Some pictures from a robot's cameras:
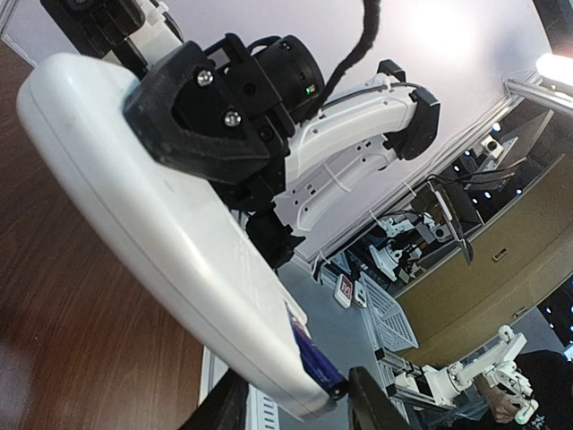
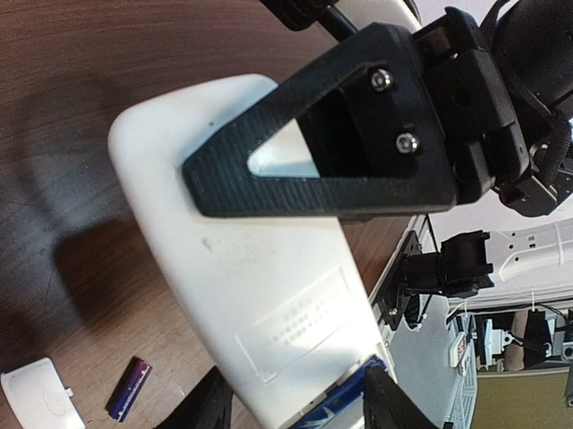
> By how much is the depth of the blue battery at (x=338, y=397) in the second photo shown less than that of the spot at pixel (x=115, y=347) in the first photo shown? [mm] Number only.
179
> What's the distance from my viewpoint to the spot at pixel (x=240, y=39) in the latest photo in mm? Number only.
284
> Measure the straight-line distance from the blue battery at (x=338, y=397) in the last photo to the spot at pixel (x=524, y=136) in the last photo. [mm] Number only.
184
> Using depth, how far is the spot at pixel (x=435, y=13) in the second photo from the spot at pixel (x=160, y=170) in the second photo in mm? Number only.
595
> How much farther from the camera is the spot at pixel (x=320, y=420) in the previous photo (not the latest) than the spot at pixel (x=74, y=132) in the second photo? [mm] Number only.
270
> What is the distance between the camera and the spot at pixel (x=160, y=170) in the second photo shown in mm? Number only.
65
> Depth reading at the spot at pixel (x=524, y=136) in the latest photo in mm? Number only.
148
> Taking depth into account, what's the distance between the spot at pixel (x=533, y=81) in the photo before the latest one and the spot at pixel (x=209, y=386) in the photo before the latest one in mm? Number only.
961
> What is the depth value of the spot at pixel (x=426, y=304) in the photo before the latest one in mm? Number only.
2740
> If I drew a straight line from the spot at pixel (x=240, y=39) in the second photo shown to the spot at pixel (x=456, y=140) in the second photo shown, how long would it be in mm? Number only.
286
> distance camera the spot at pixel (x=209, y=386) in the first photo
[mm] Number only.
330
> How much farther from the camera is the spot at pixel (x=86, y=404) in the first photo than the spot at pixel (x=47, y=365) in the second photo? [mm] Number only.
88
